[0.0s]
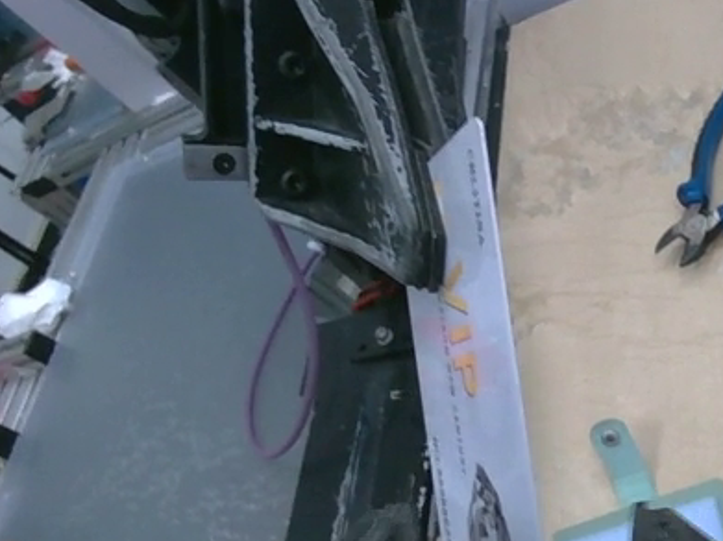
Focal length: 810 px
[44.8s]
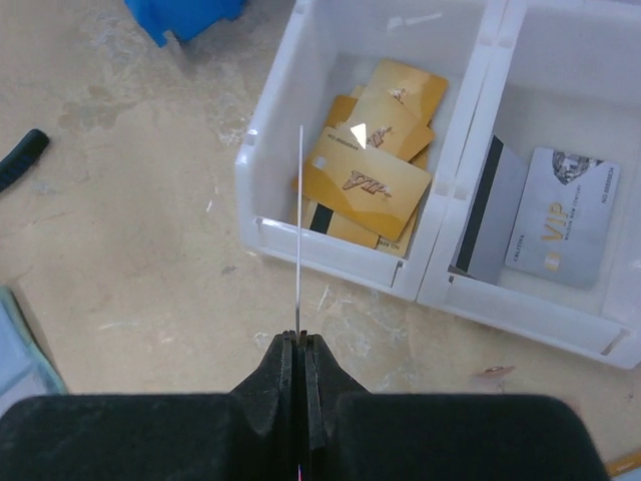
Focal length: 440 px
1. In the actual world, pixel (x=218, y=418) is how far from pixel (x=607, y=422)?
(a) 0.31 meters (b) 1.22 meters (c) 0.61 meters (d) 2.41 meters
(a)
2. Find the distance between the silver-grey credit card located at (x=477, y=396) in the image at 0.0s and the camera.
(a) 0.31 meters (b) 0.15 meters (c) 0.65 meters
(b)
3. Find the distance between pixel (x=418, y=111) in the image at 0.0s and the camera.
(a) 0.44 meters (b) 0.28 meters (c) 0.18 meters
(c)
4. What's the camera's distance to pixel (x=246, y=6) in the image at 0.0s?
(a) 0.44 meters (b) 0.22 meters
(b)
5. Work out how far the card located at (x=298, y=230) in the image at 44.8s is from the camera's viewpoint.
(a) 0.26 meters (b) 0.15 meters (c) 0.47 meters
(a)
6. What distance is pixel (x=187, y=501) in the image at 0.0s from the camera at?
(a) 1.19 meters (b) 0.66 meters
(b)
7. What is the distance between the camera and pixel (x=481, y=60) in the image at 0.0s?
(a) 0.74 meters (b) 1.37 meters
(a)
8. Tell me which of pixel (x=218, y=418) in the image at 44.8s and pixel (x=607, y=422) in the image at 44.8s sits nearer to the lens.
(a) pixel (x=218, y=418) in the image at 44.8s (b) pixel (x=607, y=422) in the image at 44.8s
(a)
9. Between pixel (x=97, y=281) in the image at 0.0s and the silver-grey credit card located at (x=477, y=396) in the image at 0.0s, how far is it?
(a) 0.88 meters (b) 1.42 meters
(a)
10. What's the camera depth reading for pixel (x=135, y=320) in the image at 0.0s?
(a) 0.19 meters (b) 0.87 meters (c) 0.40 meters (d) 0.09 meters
(b)
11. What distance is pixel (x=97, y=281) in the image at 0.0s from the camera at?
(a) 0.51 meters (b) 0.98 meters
(b)
